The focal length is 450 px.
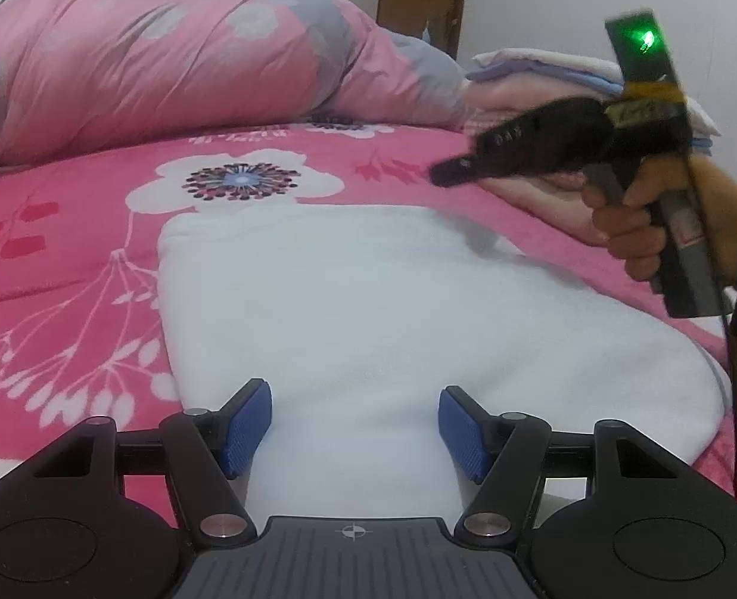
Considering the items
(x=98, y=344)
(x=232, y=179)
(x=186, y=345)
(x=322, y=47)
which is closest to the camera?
(x=186, y=345)

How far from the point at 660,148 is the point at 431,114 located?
78.8cm

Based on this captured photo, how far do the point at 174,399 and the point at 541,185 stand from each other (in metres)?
0.461

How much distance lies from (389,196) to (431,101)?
21.46 inches

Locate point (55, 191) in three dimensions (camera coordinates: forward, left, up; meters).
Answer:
(0.395, 0.346, 0.119)

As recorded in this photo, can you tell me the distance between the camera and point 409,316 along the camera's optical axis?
0.180 metres

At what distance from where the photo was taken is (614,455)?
2.98 inches

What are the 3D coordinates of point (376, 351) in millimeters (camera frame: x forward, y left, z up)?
(165, -3, -19)

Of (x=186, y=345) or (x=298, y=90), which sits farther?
(x=298, y=90)

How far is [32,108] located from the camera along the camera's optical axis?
41.6 cm

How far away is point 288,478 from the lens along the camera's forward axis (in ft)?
0.430

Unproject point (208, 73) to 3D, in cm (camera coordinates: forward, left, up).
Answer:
(55.8, 22.9, 32.6)

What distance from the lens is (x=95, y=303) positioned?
0.234 meters

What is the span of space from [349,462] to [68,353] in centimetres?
15.8

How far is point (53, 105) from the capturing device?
1.421ft

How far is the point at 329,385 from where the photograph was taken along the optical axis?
15.4 centimetres

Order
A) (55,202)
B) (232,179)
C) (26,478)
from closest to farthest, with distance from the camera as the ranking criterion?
(26,478)
(55,202)
(232,179)

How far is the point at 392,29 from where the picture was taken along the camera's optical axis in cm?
221.1

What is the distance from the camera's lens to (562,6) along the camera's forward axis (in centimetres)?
128.9

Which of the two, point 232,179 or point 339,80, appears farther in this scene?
point 339,80

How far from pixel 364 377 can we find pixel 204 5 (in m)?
0.703
